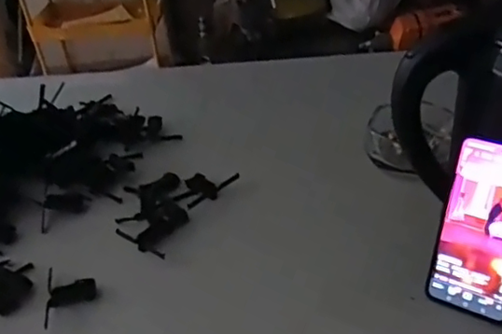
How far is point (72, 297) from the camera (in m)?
0.595
